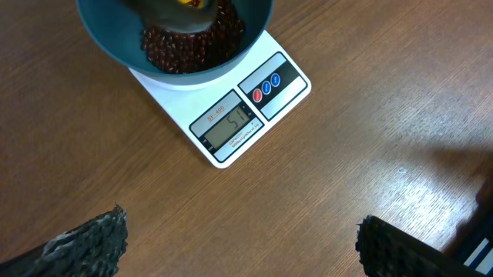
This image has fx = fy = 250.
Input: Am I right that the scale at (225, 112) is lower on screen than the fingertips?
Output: No.
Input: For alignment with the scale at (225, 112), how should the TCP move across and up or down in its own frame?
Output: Left: 1.0 inches, down: 1.0 inches.
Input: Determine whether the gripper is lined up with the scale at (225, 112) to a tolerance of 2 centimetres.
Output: No.
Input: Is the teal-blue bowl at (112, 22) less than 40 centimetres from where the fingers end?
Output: Yes.
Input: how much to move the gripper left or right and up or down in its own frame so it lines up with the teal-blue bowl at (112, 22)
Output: Left: 5.2 inches, up: 2.7 inches.
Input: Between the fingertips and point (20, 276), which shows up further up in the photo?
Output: The fingertips.
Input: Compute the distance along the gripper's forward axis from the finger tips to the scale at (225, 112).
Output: Approx. 7.8 inches.
